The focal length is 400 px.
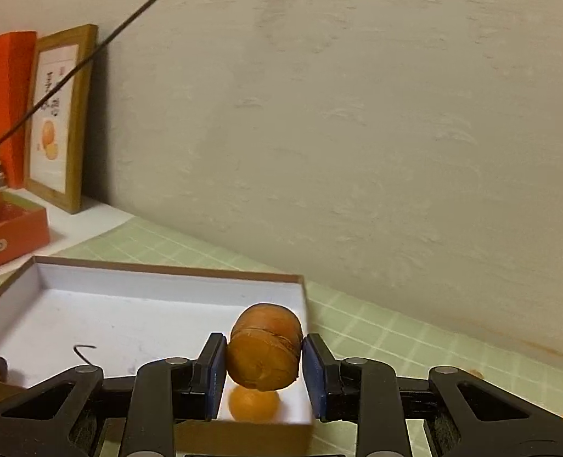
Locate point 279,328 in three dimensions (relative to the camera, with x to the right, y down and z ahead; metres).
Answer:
(-0.001, 0.033, 0.135)

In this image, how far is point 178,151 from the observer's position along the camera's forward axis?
0.620m

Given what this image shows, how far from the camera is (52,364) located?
333 millimetres

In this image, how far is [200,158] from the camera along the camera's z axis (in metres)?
0.597

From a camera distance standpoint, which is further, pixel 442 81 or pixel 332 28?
pixel 332 28

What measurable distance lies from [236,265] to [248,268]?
17mm

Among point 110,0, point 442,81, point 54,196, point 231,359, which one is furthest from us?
point 54,196

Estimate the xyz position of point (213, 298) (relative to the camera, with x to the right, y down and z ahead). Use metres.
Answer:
(-0.076, 0.078, 0.450)

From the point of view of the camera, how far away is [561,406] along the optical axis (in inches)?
12.20

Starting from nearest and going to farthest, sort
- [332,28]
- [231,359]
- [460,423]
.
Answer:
[460,423] → [231,359] → [332,28]

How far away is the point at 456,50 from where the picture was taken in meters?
0.368

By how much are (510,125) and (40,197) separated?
32.99 inches

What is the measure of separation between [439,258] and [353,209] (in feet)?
0.384

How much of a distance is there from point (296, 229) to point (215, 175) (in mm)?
147

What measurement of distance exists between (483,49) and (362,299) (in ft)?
1.032

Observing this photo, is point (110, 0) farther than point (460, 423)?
Yes

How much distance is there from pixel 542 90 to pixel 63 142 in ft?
2.460

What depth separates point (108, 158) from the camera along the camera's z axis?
72.5cm

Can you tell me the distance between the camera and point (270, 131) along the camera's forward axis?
520mm

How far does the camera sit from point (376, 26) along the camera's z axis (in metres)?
0.406

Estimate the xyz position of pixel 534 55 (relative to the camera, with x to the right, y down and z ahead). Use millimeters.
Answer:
(251, -172, 324)

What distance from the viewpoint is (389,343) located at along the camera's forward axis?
409mm

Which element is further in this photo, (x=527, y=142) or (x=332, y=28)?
(x=332, y=28)
